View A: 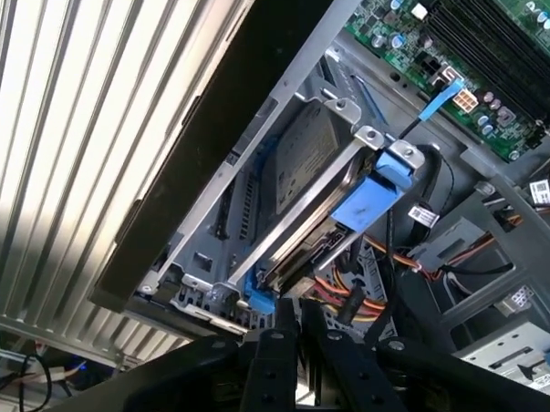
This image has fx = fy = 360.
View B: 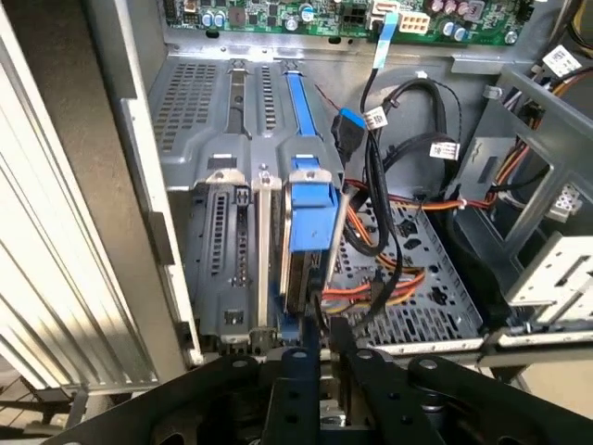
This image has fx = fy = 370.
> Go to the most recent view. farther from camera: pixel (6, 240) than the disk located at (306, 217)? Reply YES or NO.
YES
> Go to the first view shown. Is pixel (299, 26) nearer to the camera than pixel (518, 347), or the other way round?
Pixel (299, 26)
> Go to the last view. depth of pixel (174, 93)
~0.212 m
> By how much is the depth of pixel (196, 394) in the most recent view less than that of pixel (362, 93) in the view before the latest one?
0.134 m
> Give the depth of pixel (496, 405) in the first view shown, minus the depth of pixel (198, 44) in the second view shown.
-0.171 m
